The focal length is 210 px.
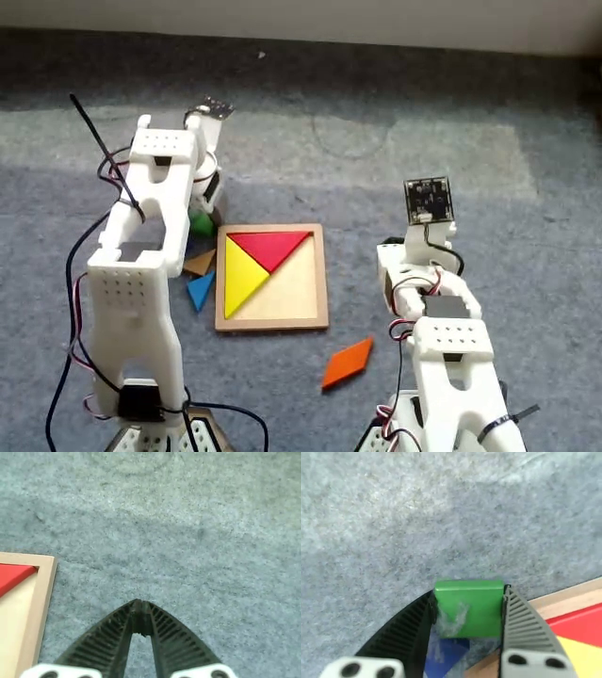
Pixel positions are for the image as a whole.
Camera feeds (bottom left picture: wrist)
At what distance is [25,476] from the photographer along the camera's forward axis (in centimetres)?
20.1

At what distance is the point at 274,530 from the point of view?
201 millimetres

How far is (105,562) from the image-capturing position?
0.582 ft

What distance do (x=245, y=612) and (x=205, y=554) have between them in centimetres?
5.7

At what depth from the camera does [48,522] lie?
18.6 centimetres

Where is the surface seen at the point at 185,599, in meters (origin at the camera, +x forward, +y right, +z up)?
(0.172, 0.024, -0.028)

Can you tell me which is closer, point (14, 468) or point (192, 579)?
point (192, 579)

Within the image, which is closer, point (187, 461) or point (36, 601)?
point (36, 601)

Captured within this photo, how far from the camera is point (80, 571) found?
17.3 centimetres

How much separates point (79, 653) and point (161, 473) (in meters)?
0.185

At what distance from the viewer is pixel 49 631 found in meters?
0.157

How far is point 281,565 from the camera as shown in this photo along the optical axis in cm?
18.9

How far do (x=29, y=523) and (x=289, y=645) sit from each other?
23.6 centimetres

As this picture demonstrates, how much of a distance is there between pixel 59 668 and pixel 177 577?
12.0 cm

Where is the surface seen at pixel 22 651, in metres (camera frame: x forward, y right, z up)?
(0.143, -0.090, -0.058)

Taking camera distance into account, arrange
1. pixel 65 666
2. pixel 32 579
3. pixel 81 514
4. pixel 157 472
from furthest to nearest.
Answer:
pixel 157 472, pixel 81 514, pixel 32 579, pixel 65 666

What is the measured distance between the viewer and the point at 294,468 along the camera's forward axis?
0.230m
